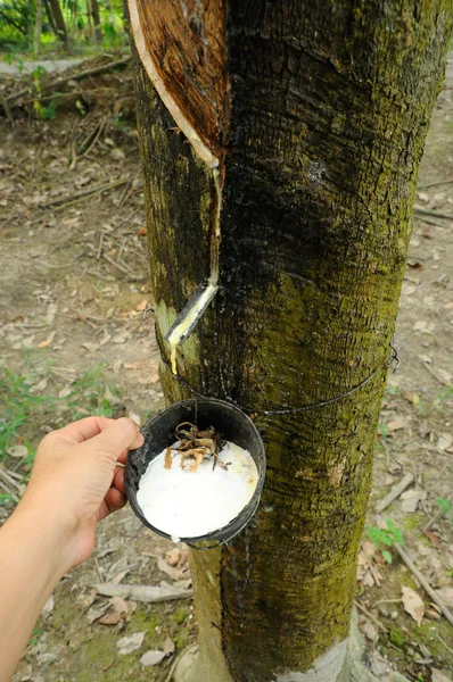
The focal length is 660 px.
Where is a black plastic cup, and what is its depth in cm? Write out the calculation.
Position in the image: (203, 421)
Endpoints: (182, 401), (222, 542)
Size in pixels = √((222 − 182)² + (542 − 401)²) = 147 px
Actual size ≈ 13.2 cm
Depth = focal length × actual size ÷ size in pixels = 660 × 13.2 ÷ 147 = 59.3 cm
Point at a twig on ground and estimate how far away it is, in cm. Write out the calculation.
Position in the image: (142, 592)
Endpoints: (95, 587), (192, 596)
Size in pixels = √((192 − 95)² + (596 − 587)²) = 97 px
Actual size ≈ 16.1 cm
Depth = focal length × actual size ÷ size in pixels = 660 × 16.1 ÷ 97 = 109.5 cm
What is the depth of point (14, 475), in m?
1.259
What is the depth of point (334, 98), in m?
0.439
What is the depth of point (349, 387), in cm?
56.7
